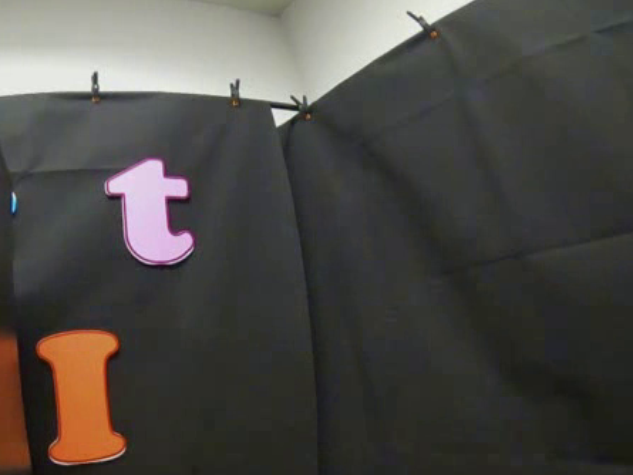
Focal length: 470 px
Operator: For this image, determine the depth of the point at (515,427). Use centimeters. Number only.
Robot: 69
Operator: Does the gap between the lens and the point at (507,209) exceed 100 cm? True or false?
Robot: false
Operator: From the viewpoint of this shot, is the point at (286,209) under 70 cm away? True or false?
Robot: false
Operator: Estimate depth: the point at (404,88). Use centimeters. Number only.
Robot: 105
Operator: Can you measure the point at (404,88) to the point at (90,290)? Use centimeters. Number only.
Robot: 92
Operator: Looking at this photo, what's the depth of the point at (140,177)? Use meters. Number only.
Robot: 1.07
